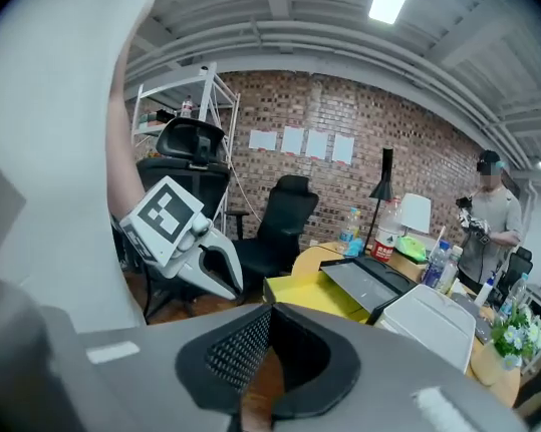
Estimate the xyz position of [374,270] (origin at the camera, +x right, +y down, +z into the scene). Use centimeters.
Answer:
(32.7, 16.4, 40.1)

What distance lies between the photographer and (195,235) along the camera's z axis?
19.6 centimetres

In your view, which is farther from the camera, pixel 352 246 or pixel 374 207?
pixel 374 207

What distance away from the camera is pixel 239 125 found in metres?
1.657

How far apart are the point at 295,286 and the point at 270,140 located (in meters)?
1.623

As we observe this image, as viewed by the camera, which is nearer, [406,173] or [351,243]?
[351,243]

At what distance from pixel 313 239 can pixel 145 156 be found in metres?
2.875

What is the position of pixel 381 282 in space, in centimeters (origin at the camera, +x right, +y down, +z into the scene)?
(32.1, 18.4, 35.3)

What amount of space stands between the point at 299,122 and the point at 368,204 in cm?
120.3

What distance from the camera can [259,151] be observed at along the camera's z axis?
1.687 m

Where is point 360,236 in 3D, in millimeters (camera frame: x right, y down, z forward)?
(1083, 225, 1654)

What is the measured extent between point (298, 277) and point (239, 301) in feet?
3.418

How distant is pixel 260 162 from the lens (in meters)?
1.715

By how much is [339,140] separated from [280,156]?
67.4cm

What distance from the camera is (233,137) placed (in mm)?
1671

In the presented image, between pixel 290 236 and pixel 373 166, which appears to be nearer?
pixel 290 236

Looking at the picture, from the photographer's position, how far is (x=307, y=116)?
151.5cm

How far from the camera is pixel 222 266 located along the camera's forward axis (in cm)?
24.3

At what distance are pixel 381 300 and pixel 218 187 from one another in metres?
0.895

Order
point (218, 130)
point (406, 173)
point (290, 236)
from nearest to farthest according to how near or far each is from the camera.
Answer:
point (218, 130), point (290, 236), point (406, 173)

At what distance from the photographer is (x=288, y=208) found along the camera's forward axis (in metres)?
1.401

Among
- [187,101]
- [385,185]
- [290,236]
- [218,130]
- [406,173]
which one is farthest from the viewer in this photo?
[406,173]

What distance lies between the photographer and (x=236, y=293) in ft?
0.765
